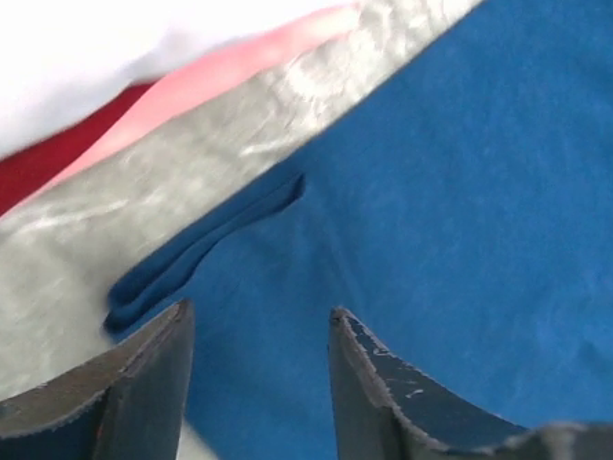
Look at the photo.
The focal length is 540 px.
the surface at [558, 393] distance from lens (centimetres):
33.7
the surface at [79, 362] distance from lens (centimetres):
19.6
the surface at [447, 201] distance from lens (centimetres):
26.4
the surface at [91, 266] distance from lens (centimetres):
19.2
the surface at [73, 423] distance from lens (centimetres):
6.7
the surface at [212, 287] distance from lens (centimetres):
21.5
